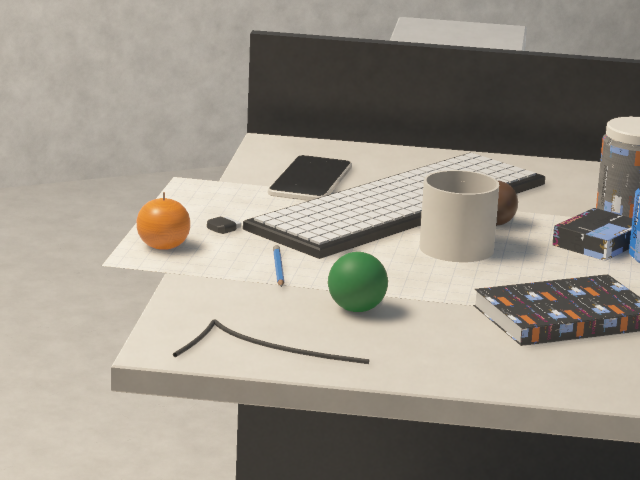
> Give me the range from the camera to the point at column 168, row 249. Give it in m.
2.31
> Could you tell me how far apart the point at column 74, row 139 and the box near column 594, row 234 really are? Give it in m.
2.74
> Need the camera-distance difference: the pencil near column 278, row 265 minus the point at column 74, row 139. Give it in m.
-2.65
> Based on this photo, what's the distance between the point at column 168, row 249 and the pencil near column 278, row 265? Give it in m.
0.14
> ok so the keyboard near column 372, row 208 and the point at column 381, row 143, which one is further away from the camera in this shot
point at column 381, row 143
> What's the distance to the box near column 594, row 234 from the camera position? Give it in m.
2.34
